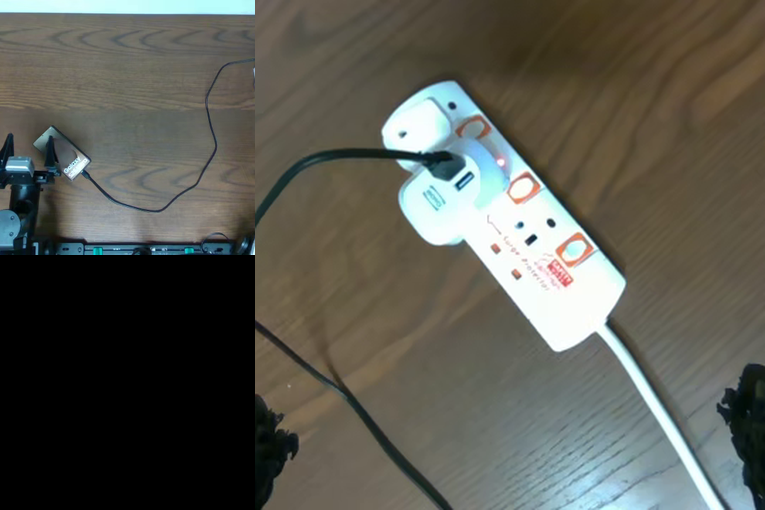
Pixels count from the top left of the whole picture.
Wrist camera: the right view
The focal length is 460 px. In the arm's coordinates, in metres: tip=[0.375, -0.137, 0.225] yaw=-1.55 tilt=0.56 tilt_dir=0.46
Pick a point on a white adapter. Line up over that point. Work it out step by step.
White adapter: at (436, 206)
Going straight down, the gripper lands at: (573, 330)
Error right in the picture ≈ -0.080 m
Error up in the picture ≈ 0.078 m
Picture right, in the arm's axes = (cos(yaw), sin(yaw)) = (cos(-1.55), sin(-1.55)) = (0.021, -1.000)
Picture up, in the arm's axes = (-sin(yaw), cos(yaw)) = (1.000, 0.021)
Move = error right * picture right + error up * picture up = -0.080 * (0.021, -1.000) + 0.078 * (1.000, 0.021) = (0.076, 0.082) m
Target = tip + move = (0.375, -0.137) + (0.076, 0.082) = (0.451, -0.055) m
Distance to move = sqrt(0.076^2 + 0.082^2) = 0.112 m
Lined up before the move (within 0.02 m)? 0.112 >= 0.02, so no
